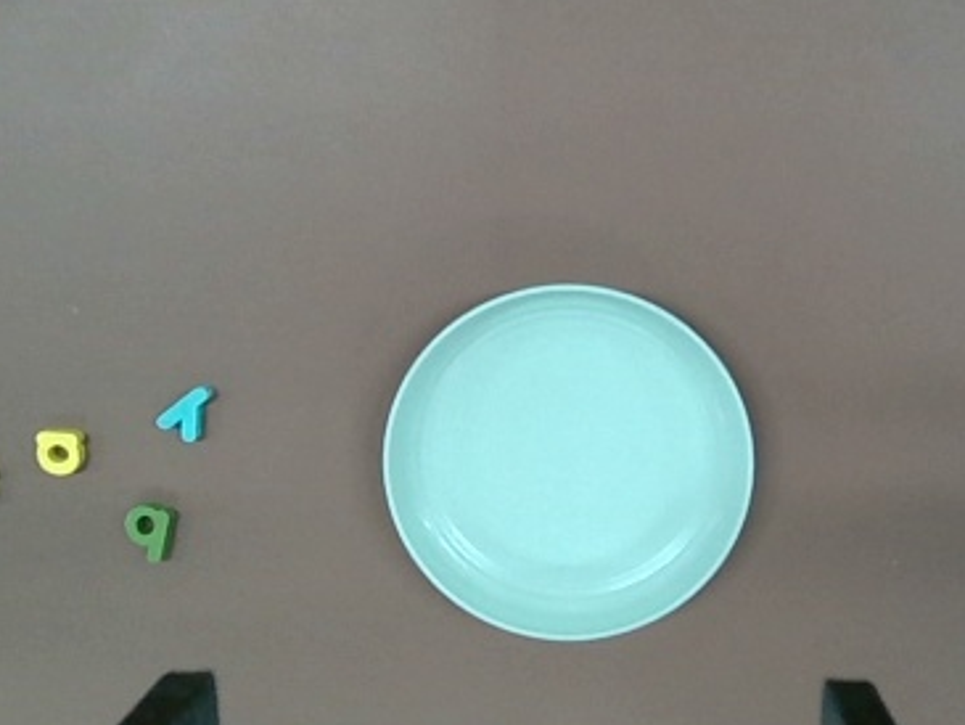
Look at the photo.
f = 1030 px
The blue plate is how far from the camera, in cm? 56.5
Any idea how wide the blue plate is, in cm? 19.7
